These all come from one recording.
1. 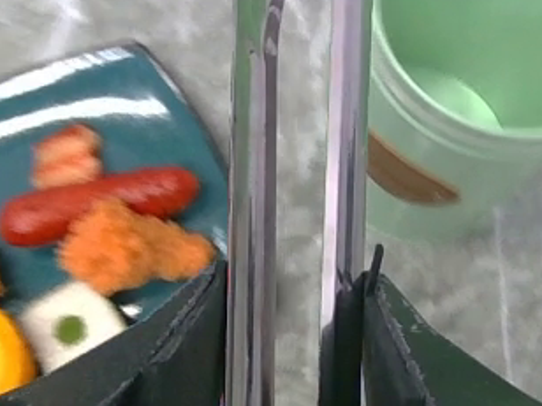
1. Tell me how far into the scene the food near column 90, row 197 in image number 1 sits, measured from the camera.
335 mm
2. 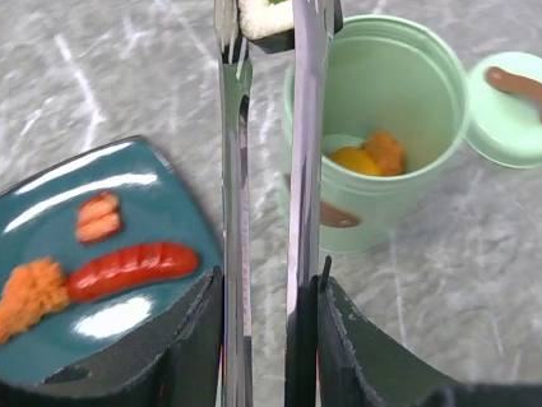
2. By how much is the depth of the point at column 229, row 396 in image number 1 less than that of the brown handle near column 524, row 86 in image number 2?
281 mm
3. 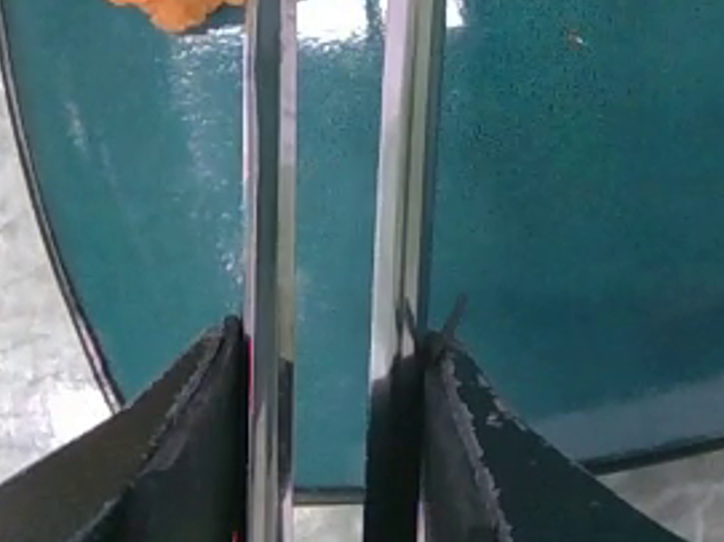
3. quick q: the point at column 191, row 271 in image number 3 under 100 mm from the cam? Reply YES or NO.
NO
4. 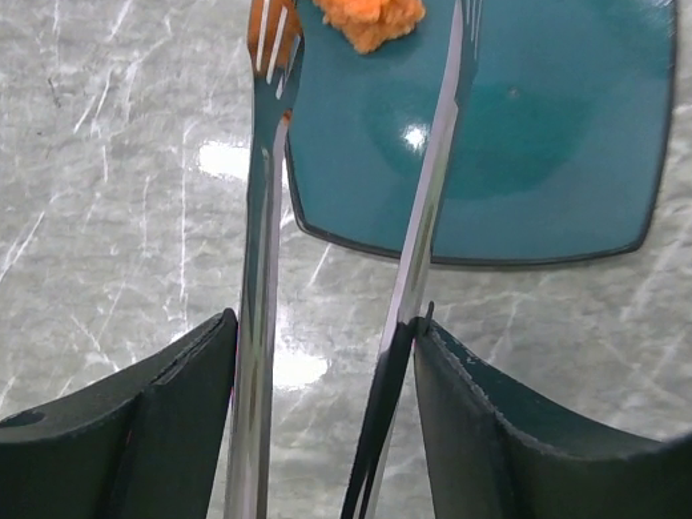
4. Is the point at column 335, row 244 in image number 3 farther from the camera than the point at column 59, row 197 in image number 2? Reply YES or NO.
NO
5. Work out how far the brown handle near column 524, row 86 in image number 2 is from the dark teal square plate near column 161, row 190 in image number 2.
316 mm
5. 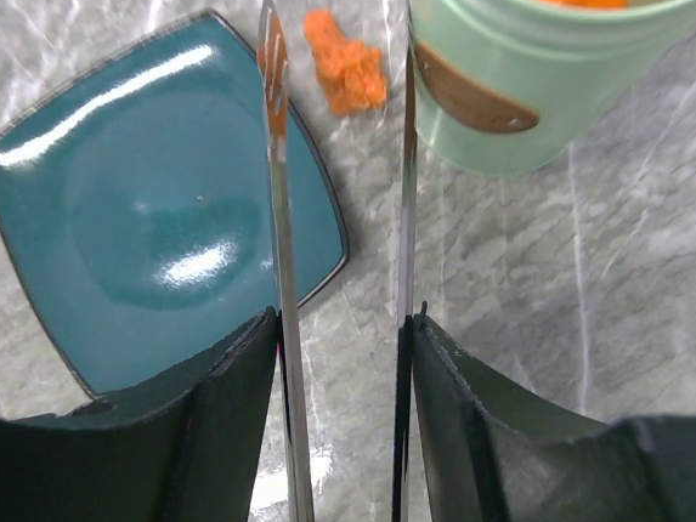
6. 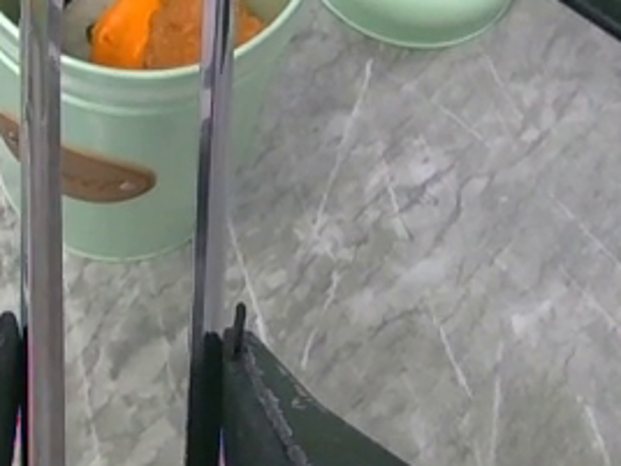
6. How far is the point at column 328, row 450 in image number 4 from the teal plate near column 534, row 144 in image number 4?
193 mm
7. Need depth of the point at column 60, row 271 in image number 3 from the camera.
218 mm
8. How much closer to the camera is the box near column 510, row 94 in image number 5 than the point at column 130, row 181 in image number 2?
237 mm
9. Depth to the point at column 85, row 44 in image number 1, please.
405 mm
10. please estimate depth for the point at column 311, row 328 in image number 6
385 mm
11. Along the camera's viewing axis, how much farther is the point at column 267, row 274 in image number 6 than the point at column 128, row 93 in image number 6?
148 mm
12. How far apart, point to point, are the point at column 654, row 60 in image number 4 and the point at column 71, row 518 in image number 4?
287 mm
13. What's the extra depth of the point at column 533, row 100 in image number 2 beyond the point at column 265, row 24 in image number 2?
260 mm
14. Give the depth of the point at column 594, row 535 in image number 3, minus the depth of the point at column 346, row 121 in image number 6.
-344 mm
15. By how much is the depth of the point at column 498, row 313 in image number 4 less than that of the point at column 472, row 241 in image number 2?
136 mm
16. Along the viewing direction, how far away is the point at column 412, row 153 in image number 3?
143 mm
